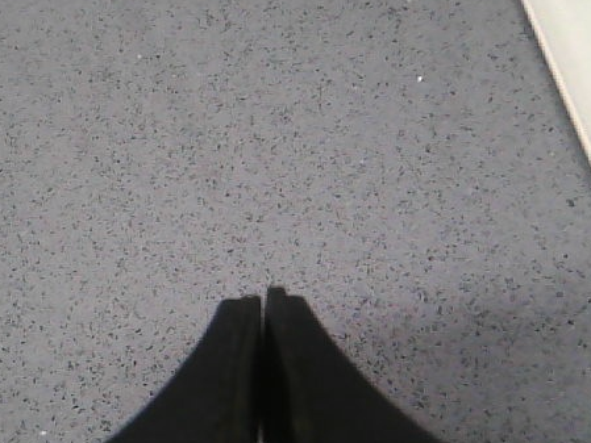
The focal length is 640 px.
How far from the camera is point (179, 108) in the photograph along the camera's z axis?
40.7 centimetres

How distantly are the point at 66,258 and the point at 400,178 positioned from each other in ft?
0.66

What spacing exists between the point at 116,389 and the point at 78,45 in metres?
0.25

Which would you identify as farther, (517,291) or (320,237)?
(320,237)

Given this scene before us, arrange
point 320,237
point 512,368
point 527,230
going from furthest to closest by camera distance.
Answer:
point 320,237, point 527,230, point 512,368

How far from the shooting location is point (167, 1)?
1.466ft

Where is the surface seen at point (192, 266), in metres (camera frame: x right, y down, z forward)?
(-0.058, 0.025, 0.361)

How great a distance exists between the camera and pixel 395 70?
0.38 m

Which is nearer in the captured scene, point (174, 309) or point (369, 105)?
point (174, 309)

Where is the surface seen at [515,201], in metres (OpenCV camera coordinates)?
(0.112, -0.010, 0.337)

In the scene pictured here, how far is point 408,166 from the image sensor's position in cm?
35.7

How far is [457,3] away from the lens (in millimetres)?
394

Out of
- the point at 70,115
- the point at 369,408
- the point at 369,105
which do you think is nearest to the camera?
the point at 369,408

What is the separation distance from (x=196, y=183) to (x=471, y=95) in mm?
166

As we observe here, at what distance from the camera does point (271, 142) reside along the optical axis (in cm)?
38.2

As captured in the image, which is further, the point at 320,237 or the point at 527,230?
the point at 320,237

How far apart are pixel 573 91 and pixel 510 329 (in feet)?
0.44

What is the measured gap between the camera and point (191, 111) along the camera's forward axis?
1.327 feet

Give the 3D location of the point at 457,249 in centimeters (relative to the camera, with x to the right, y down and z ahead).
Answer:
(8.2, 1.4, 33.3)

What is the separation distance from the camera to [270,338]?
0.11 m

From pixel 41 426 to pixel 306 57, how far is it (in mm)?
261

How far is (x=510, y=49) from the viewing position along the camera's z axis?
0.37 m

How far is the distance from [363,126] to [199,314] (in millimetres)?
141
